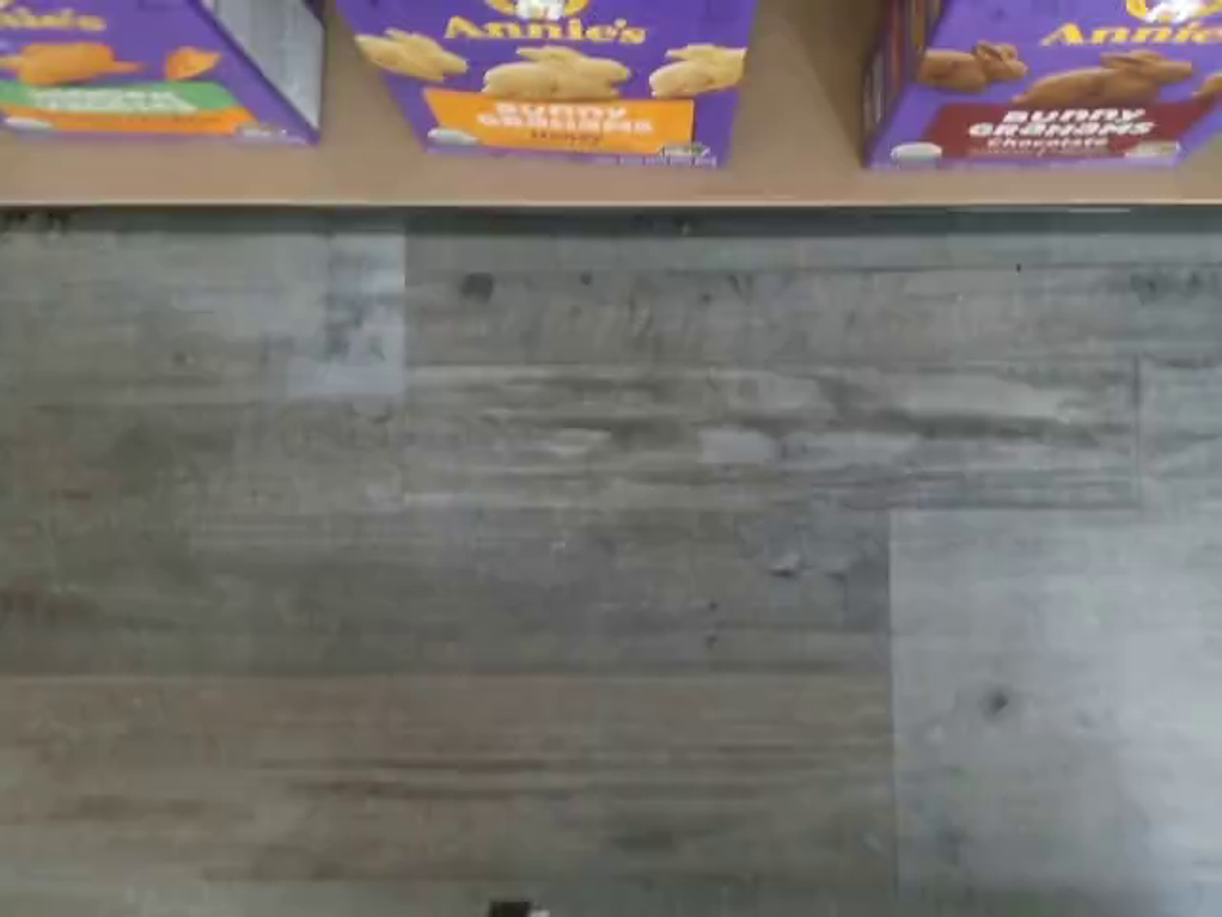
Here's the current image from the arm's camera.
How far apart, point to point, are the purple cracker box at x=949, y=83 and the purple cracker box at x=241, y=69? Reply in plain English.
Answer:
Taking depth into account, the purple cracker box at x=949, y=83 and the purple cracker box at x=241, y=69 are 26.5 centimeters apart.
